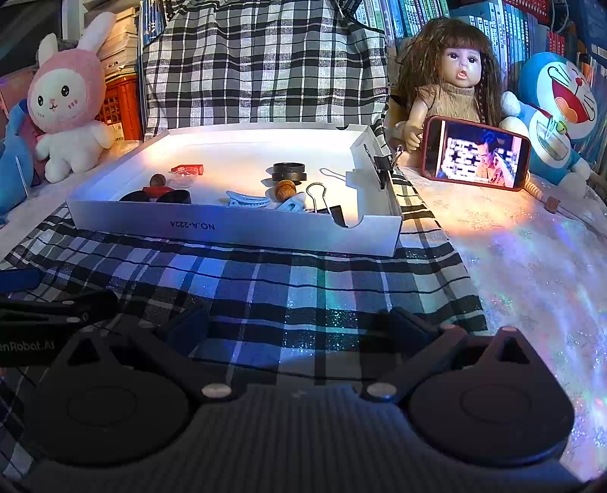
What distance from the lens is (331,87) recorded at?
36.3 cm

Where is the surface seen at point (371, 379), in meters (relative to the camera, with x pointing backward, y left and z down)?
(-0.126, -0.035, 0.069)

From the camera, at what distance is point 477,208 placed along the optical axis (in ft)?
0.856

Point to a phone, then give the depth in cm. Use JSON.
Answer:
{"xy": [476, 154], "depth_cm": 29.4}

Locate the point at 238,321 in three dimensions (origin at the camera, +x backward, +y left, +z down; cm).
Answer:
(-15.2, 3.5, 4.5)

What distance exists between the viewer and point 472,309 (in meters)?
0.142

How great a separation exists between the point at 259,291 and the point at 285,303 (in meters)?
0.019

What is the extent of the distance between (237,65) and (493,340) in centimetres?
45.3

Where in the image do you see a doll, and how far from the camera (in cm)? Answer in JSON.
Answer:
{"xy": [451, 87], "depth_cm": 31.2}

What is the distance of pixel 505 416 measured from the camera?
3.8cm

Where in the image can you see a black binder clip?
[322, 207]

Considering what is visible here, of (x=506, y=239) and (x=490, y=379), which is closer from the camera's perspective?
(x=490, y=379)

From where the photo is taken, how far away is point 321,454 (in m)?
0.039

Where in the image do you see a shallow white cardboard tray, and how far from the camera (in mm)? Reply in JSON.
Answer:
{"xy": [227, 231], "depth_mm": 199}

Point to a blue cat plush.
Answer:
(557, 110)

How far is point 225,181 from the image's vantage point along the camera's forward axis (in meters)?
0.292

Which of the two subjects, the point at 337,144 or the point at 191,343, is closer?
the point at 191,343

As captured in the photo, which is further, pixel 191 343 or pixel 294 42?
pixel 294 42

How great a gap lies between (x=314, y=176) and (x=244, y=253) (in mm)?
139

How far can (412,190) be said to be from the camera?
27.2cm

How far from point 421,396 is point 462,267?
0.151 meters

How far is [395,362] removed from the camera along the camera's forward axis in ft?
0.436
